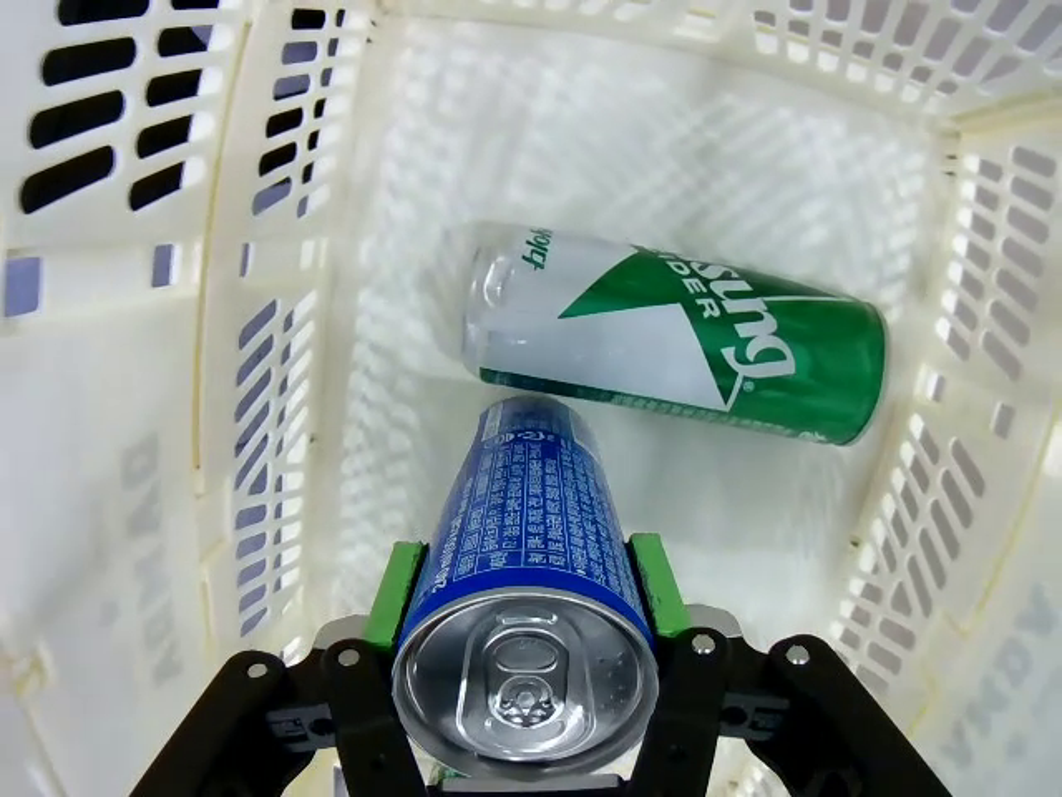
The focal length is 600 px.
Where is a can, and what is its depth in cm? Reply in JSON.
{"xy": [573, 316], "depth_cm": 17.2}
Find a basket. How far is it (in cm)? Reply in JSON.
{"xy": [241, 407], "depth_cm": 16.8}
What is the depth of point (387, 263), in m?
0.221
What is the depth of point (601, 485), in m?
0.163
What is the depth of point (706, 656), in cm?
9.8
